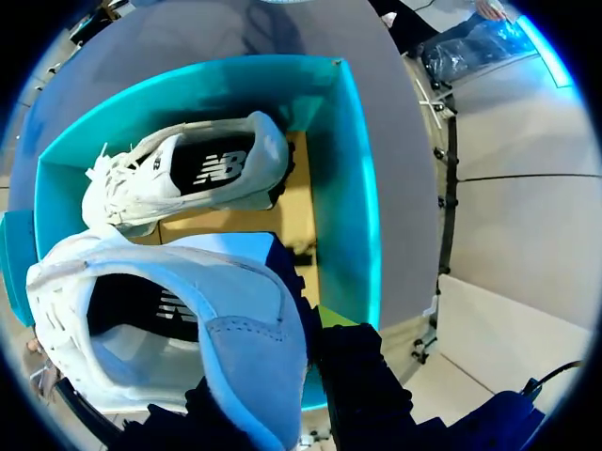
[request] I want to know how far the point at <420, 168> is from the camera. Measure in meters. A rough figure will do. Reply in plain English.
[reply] The point at <420, 168> is at a depth of 0.28 meters.
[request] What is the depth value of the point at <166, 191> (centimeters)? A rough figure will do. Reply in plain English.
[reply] The camera is separated from the point at <166, 191> by 13 centimeters.
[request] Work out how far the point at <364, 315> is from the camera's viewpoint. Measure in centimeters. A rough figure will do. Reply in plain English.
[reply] The point at <364, 315> is at a depth of 14 centimeters.
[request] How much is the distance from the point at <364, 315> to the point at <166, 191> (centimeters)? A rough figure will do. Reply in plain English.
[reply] Measured in 3D, the distance from the point at <364, 315> to the point at <166, 191> is 18 centimeters.
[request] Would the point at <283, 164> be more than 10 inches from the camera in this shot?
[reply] No.
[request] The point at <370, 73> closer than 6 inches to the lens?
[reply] No.
